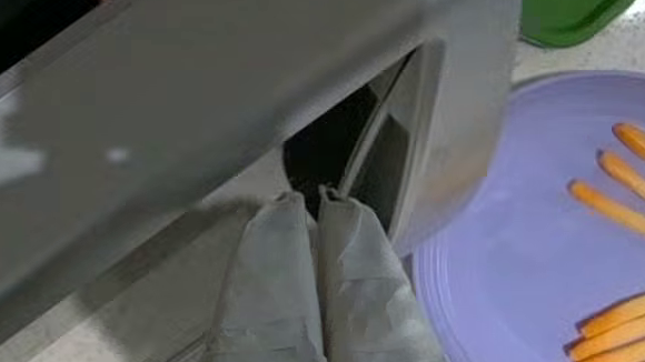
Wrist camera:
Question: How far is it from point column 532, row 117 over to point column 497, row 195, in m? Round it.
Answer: 0.05 m

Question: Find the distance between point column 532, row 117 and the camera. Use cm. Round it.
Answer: 41 cm

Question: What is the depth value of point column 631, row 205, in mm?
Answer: 410 mm

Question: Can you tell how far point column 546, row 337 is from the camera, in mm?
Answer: 388 mm

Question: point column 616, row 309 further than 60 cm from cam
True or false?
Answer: false

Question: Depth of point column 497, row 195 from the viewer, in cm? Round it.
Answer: 40 cm

